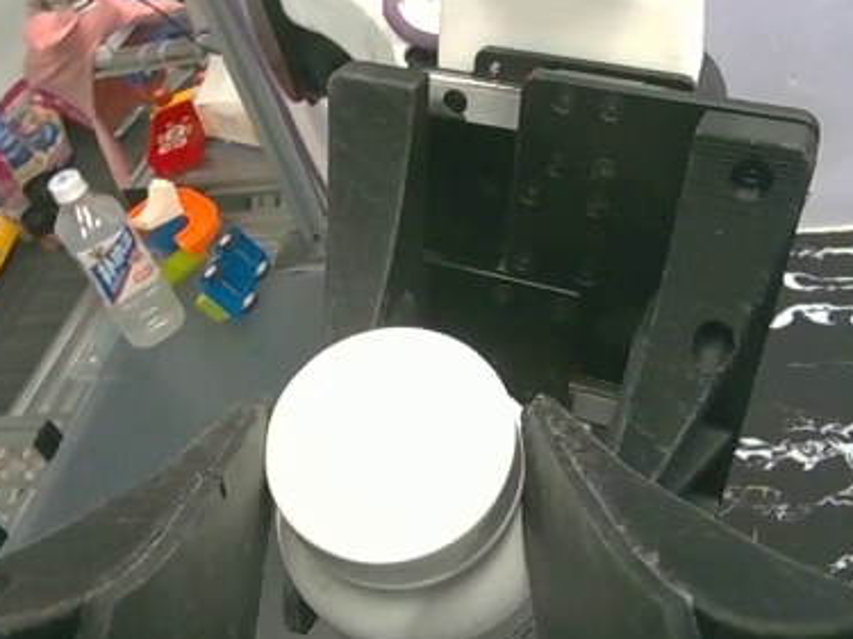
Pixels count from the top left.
Question: Measured side to side, is the white bottle at pixel (94, 230) larger than 1 inch?
Answer: yes

Question: Check the length of the white bottle at pixel (94, 230). A rough figure will do. Say it as you would aloud.
Answer: eight inches

Question: Distance from camera: which is greater, the white bottle at pixel (94, 230) or the white cap at pixel (392, 430)?
Answer: the white bottle

Question: I'm wondering how far the white cap at pixel (392, 430) is from the white bottle at pixel (94, 230). A rough figure will do. Say it as you would aloud.
Answer: thirty inches

